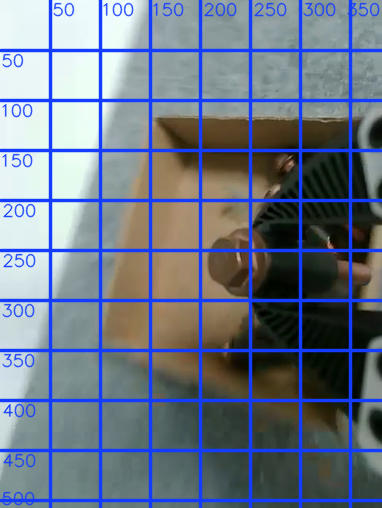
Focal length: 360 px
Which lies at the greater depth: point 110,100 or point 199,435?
point 110,100
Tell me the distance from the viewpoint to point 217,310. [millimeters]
259
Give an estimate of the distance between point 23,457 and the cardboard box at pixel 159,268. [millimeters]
227
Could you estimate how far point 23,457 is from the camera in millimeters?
329
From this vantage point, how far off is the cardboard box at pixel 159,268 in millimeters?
273
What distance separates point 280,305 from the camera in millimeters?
105
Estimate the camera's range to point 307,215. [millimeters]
98
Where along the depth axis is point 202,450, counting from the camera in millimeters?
250
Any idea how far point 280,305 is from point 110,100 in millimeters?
286
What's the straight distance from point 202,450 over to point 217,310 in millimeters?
97
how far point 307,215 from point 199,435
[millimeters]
211
